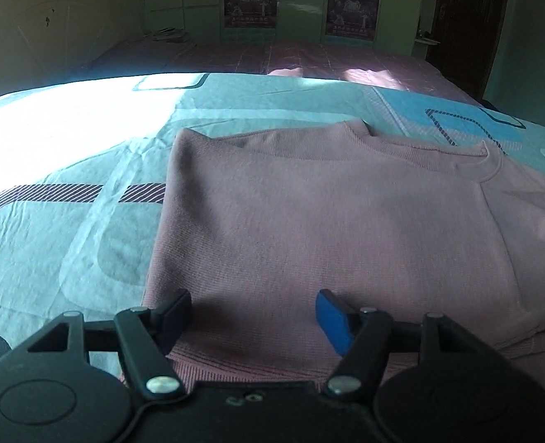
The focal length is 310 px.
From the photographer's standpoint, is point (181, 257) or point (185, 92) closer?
point (181, 257)

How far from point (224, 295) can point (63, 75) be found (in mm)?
1471

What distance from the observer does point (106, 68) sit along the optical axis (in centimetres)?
118.5

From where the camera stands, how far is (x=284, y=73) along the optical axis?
1070 millimetres

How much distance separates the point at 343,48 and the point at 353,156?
164.6cm

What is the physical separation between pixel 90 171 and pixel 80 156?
0.124 feet

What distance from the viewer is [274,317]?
0.517 ft

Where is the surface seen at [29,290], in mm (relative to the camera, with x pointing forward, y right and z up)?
(154, -161, -46)

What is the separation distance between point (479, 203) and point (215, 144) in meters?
0.235

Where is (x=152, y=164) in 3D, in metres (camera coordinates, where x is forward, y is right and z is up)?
(0.254, -0.105, 0.050)

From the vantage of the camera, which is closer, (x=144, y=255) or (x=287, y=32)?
(x=144, y=255)

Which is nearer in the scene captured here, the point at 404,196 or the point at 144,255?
the point at 144,255

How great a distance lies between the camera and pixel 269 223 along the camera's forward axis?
20.6 centimetres

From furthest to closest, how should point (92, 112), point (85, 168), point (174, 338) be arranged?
point (92, 112) > point (85, 168) > point (174, 338)

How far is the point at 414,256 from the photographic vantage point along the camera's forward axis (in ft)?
0.600

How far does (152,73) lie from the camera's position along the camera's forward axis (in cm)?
123.3

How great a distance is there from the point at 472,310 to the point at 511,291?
0.045m

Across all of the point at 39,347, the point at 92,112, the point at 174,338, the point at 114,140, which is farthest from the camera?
the point at 92,112

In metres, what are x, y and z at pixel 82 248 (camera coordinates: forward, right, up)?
(0.184, -0.131, -0.019)

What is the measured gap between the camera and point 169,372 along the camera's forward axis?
63mm

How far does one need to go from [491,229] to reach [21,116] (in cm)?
60.0

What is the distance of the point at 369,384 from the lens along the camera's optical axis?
6.2 cm

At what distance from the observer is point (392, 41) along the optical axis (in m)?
1.993
